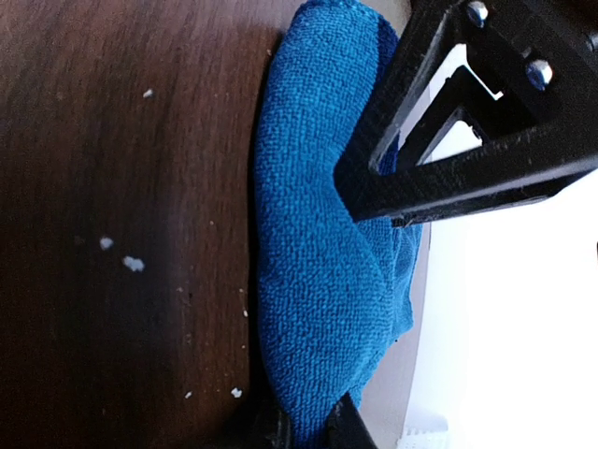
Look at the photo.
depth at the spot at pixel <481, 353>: 51.3 centimetres
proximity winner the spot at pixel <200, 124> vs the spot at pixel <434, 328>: the spot at pixel <200, 124>
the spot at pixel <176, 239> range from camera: 6.2 centimetres
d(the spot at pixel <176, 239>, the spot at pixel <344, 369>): 4.9 centimetres
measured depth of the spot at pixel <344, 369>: 7.1 centimetres
